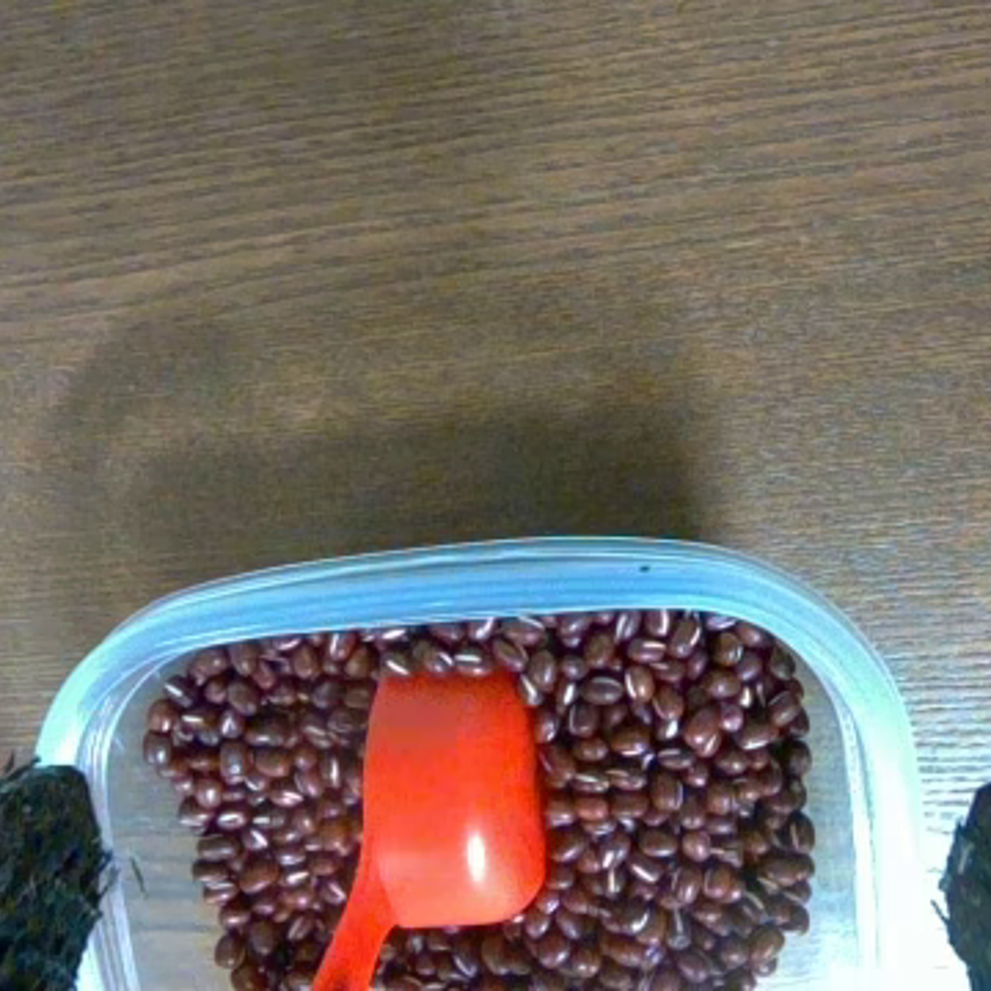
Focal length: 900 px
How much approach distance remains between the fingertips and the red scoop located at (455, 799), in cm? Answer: 5.7 centimetres
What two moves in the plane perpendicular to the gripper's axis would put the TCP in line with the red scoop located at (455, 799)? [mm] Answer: 16 millimetres left and 51 millimetres down
